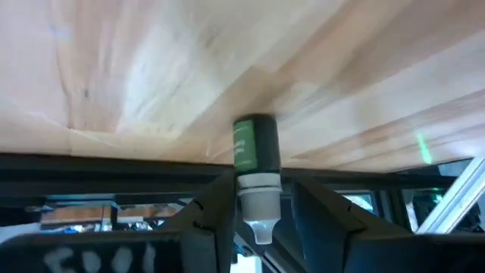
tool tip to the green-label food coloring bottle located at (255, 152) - 19mm
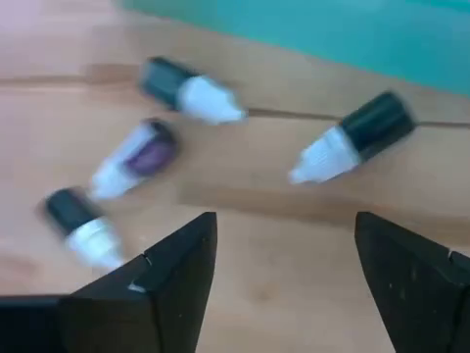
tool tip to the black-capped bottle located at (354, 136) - 41mm
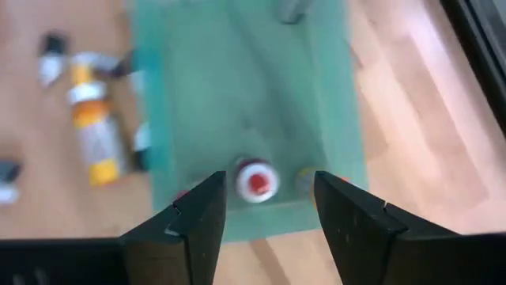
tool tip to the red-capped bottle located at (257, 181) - 74mm
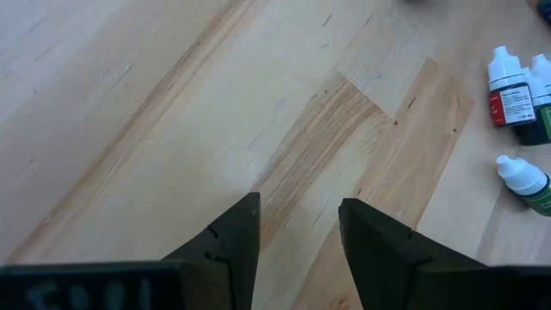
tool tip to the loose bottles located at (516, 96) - 146mm
